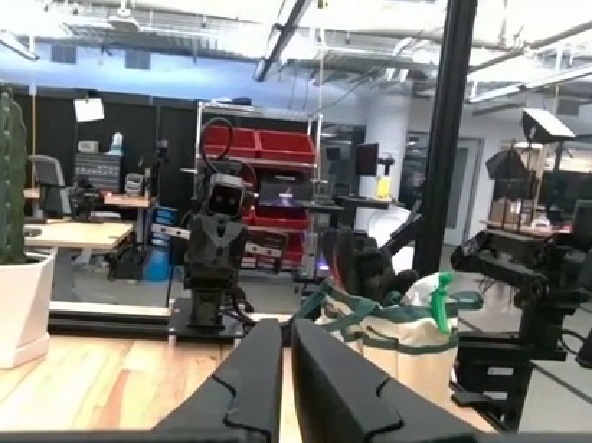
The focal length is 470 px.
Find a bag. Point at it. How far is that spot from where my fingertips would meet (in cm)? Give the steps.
Where the fingertips would meet: pixel (289, 344), depth ≈ 11.0 cm
Bag: pixel (393, 335), depth ≈ 53.5 cm
Ahead = object depth - fingertip depth = 53.5 - 11.0 = 42.5 cm
Right of the fingertips ≈ 16.0 cm
Down from the fingertips ≈ 6.5 cm
Distance = sqrt(ahead^2 + right^2 + down^2) = sqrt(42.5^2 + 16.0^2 + 6.5^2) = 45.9 cm
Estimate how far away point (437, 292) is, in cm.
56.2
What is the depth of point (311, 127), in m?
4.95
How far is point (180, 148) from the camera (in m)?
4.82
